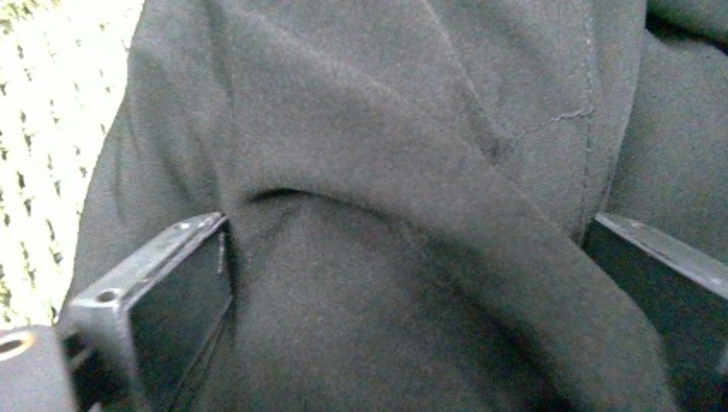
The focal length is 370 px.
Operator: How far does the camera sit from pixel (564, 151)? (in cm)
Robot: 10.3 centimeters
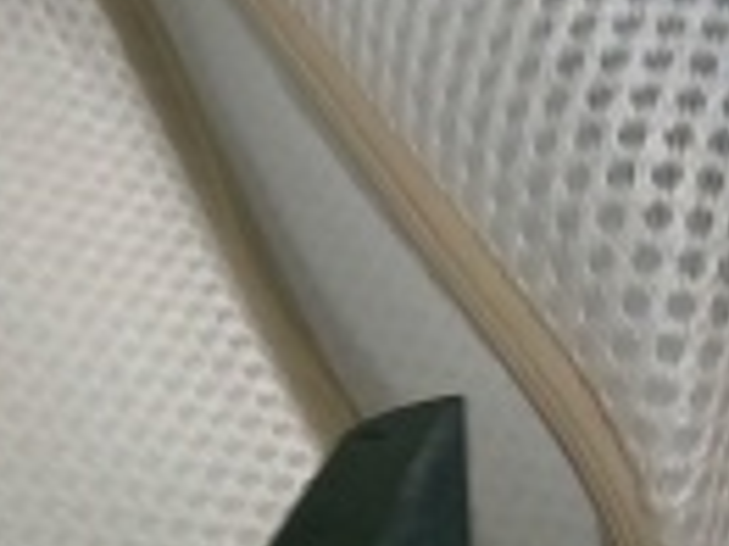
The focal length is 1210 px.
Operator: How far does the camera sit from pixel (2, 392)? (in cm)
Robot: 17.1 centimeters
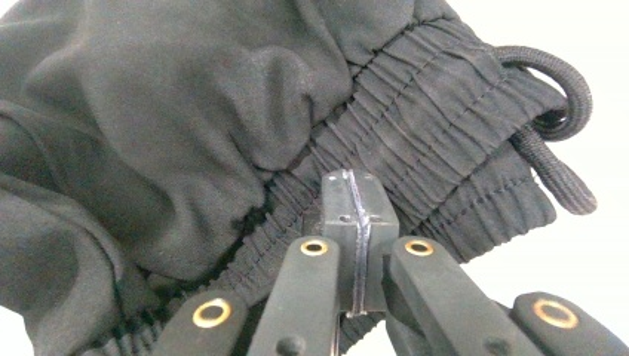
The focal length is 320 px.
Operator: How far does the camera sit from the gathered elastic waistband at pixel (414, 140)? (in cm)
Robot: 9.3 centimeters
